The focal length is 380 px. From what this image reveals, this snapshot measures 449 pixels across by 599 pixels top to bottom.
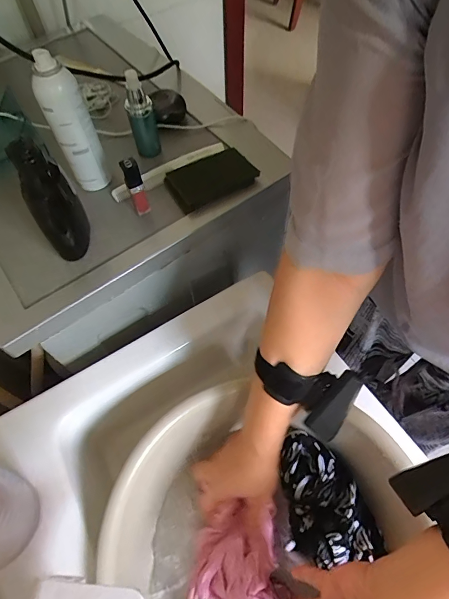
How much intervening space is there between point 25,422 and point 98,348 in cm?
12.8

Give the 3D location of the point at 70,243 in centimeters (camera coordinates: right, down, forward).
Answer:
(-18.4, -6.6, 45.0)

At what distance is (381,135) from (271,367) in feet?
0.706

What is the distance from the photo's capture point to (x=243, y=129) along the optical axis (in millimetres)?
582

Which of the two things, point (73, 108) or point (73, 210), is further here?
point (73, 210)

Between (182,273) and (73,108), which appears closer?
(73,108)

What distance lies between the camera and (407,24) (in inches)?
6.98

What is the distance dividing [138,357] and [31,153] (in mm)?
254

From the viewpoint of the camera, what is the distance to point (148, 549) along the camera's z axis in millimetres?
433

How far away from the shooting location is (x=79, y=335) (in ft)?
1.549

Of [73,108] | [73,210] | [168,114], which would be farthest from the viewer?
[168,114]

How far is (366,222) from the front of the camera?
0.261 m

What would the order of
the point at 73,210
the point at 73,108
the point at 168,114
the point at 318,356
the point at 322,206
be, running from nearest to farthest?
1. the point at 322,206
2. the point at 318,356
3. the point at 73,108
4. the point at 73,210
5. the point at 168,114

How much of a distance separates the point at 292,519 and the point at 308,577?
0.058m

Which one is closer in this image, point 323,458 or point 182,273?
point 323,458

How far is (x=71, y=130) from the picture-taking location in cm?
44.1

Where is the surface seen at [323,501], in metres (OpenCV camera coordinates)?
(0.110, 0.225, 0.421)

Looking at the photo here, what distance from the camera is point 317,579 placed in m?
0.369

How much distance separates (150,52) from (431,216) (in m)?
0.966

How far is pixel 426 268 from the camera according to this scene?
25.4cm

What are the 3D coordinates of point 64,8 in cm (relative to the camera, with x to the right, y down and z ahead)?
(-28.4, -51.7, 67.0)

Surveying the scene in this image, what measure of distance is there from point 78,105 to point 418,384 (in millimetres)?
641

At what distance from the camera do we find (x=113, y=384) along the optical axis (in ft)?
1.529
